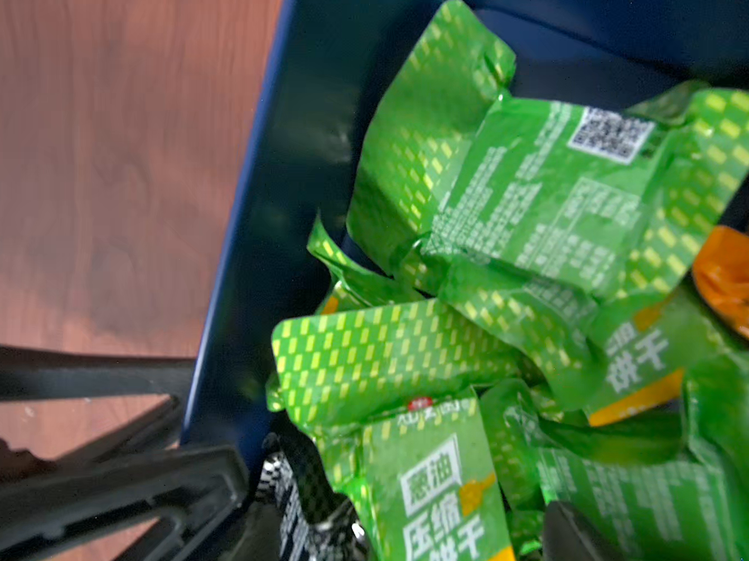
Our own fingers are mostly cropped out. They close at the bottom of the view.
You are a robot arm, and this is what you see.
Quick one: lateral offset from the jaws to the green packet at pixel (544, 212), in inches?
right: 1.1 inches
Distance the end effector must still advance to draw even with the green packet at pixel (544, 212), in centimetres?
around 2.2 centimetres
